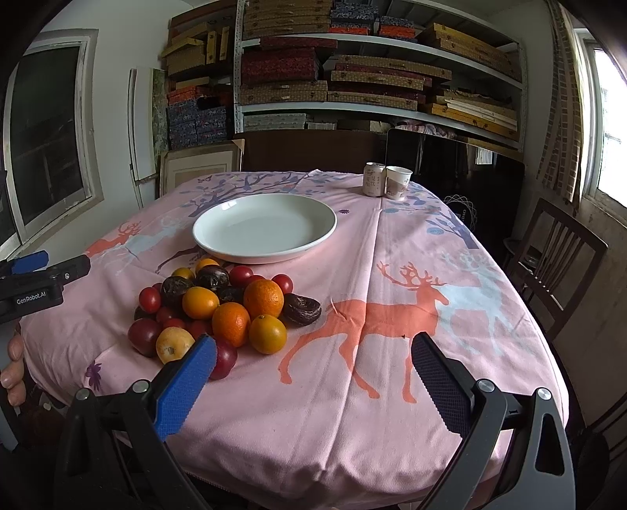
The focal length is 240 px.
How do the fruits at pixel [223, 306] and the spot at [428, 100] compare, which is closer to the camera?
Answer: The fruits at pixel [223, 306].
What depth does the camera see the spot at [268, 246] at? No need to be exact.
Answer: Around 39 centimetres.
Who is nearer to the camera, the spot at [257, 349] or the spot at [140, 164]?
Answer: The spot at [257, 349].
how far away is the spot at [335, 462] from the camera in this shot
No need to be exact.
Answer: Around 13 centimetres.
